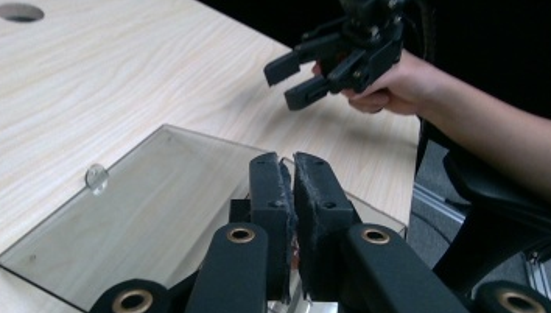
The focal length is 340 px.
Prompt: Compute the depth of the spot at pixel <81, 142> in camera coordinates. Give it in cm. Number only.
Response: 29.5

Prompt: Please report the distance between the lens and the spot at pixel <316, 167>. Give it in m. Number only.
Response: 0.098

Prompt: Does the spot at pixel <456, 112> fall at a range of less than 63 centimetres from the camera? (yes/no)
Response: Yes.

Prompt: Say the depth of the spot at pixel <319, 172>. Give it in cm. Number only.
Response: 9.6

